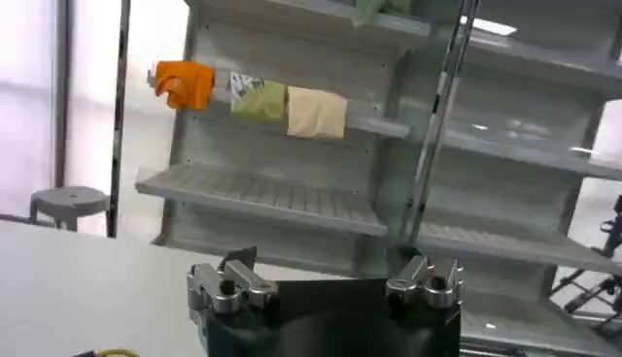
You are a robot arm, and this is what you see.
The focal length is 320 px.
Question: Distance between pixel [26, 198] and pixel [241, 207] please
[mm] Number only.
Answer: 1506

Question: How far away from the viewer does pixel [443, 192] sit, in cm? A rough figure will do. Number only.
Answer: 149

